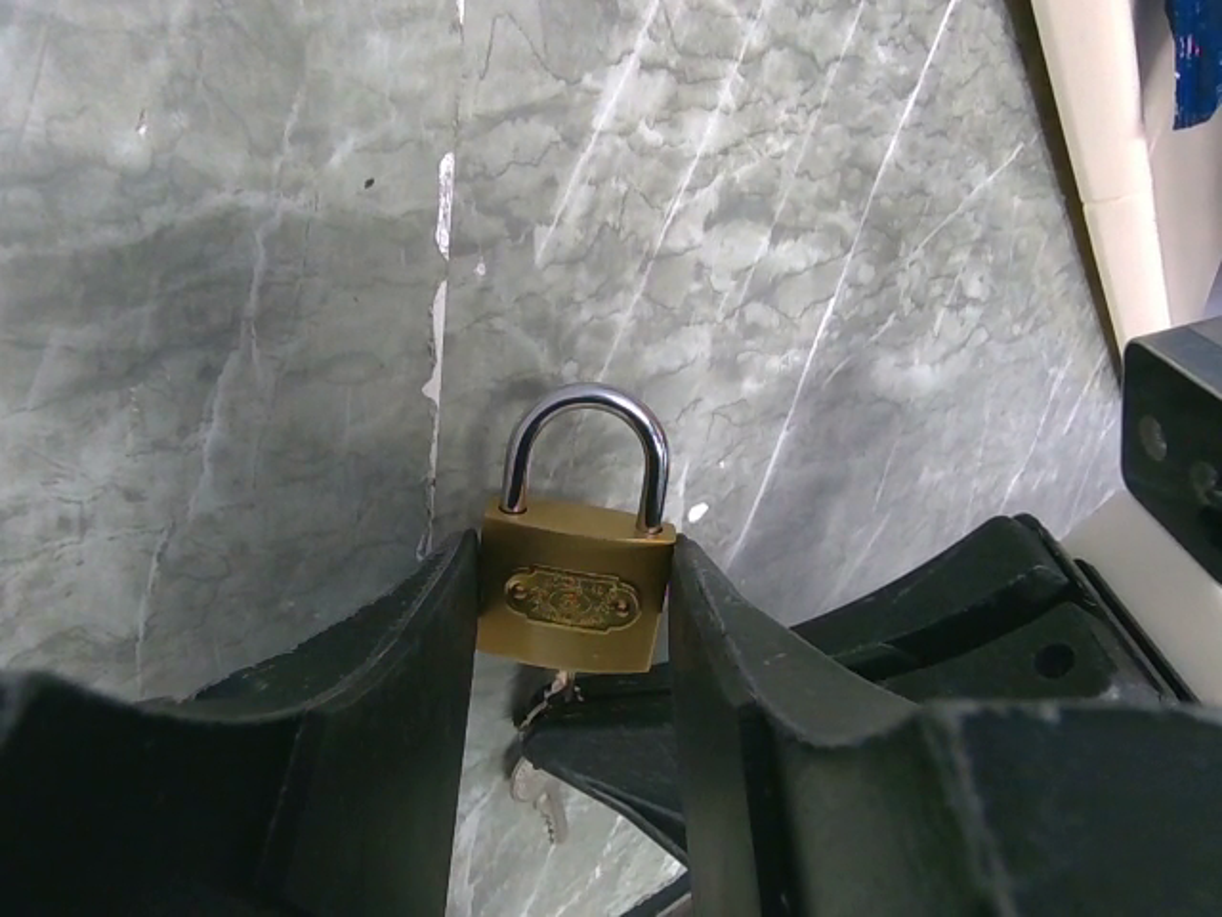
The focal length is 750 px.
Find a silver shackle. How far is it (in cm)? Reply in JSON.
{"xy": [579, 396], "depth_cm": 13.3}
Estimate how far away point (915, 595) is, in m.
0.168
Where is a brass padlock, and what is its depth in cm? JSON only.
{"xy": [575, 574], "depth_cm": 14.1}
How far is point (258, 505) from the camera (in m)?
0.127
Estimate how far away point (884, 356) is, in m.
0.261
